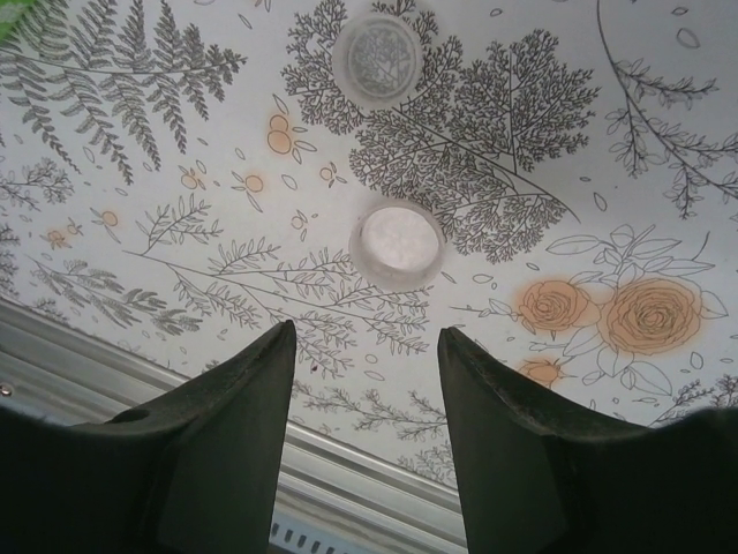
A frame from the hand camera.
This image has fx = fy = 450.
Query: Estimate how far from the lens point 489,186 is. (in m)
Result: 0.186 metres
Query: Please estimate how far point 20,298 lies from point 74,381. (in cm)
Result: 6.7 centimetres
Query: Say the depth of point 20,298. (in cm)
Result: 28.2 centimetres
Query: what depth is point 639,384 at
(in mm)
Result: 213 millimetres
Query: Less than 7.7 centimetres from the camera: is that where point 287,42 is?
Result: No
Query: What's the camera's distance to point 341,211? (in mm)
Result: 206 millimetres
